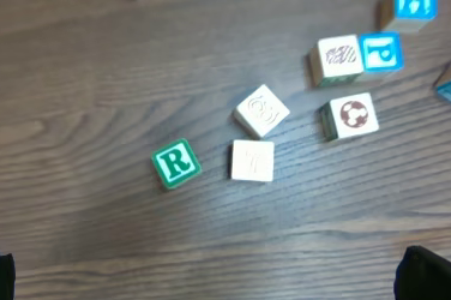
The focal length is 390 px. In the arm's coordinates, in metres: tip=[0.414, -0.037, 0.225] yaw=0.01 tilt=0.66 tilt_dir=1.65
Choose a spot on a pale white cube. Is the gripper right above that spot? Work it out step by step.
Pale white cube: at (262, 111)
Going straight down, the gripper lands at: (202, 227)
Gap right in the picture ≈ 0.046 m
Gap up in the picture ≈ 0.088 m
Picture right, in the arm's axes = (cos(yaw), sin(yaw)) = (cos(0.01), sin(0.01)) = (1.000, 0.010)
Picture up, in the arm's axes = (-sin(yaw), cos(yaw)) = (-0.010, 1.000)
Move = gap right × picture right + gap up × picture up = 0.046 × (1.000, 0.010) + 0.088 × (-0.010, 1.000) = (0.045, 0.088) m
Target = tip + move = (0.414, -0.037) + (0.045, 0.088) = (0.459, 0.051) m
Length of the move = √(0.045² + 0.088²) = 0.099 m
Lined up (within 0.02 m)? 0.099 ≥ 0.02, so no
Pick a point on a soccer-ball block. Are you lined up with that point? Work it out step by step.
Soccer-ball block: at (349, 119)
Going straight down, the gripper lands at: (202, 227)
Gap right in the picture ≈ 0.112 m
Gap up in the picture ≈ 0.081 m
Picture right, in the arm's axes = (cos(yaw), sin(yaw)) = (cos(0.01), sin(0.01)) = (1.000, 0.010)
Picture up, in the arm's axes = (-sin(yaw), cos(yaw)) = (-0.010, 1.000)
Move = gap right × picture right + gap up × picture up = 0.112 × (1.000, 0.010) + 0.081 × (-0.010, 1.000) = (0.111, 0.082) m
Target = tip + move = (0.414, -0.037) + (0.111, 0.082) = (0.525, 0.045) m
Length of the move = √(0.111² + 0.082²) = 0.138 m
Lined up (within 0.02 m)? 0.138 ≥ 0.02, so no
